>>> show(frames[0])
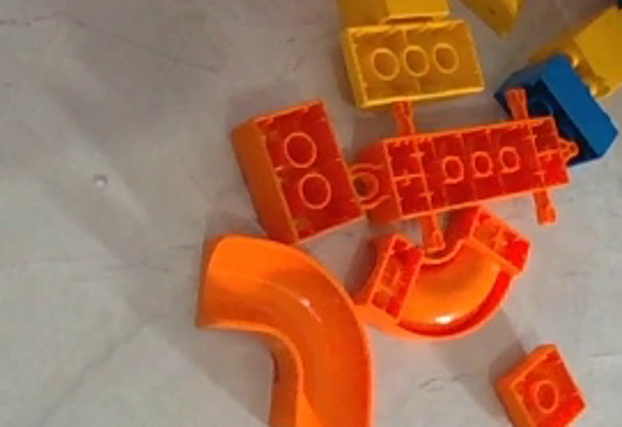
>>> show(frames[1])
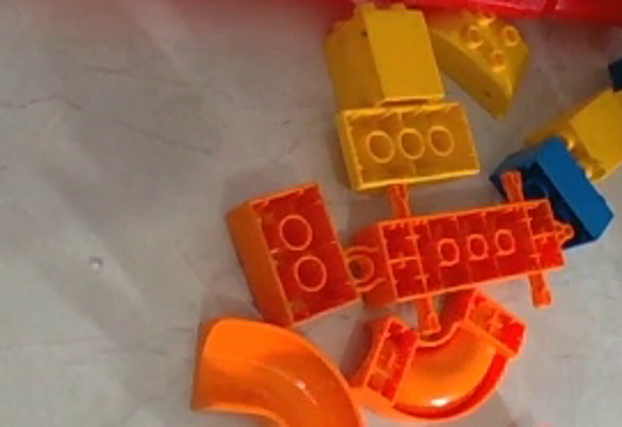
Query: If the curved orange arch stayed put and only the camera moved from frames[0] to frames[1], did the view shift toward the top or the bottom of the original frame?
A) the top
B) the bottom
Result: A
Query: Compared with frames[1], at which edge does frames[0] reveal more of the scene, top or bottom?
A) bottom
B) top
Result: A
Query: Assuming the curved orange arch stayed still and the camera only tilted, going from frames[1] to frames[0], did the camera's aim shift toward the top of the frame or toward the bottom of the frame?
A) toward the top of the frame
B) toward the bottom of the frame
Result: B
